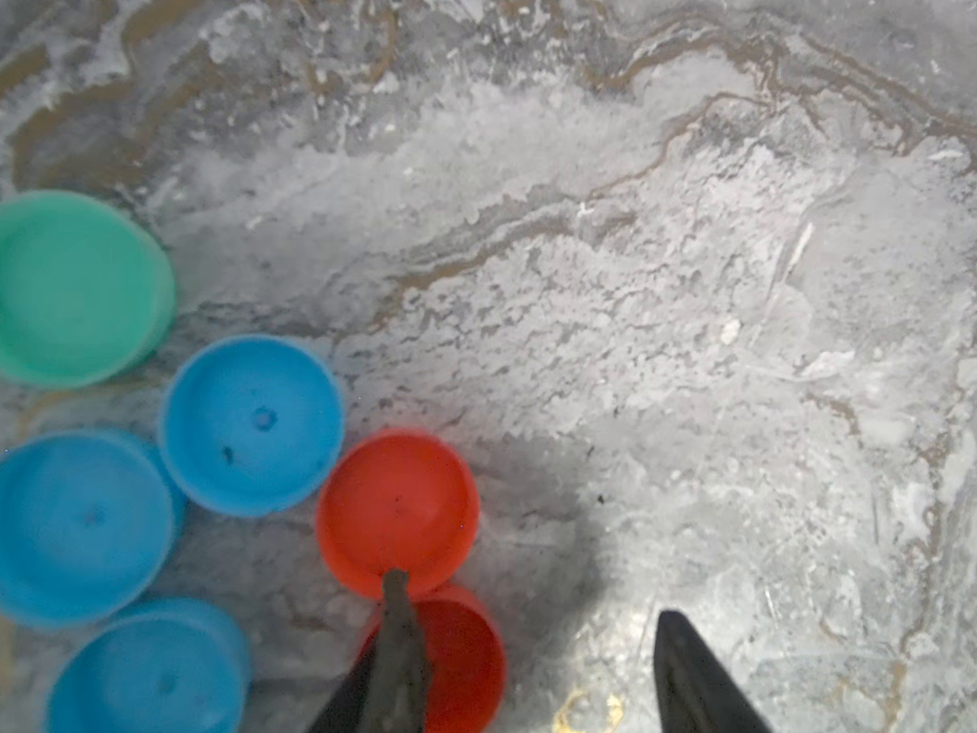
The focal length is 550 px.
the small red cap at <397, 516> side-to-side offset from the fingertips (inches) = 1.0 left
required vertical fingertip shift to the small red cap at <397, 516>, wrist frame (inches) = 0.8 up
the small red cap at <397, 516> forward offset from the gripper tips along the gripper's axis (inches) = 0.3
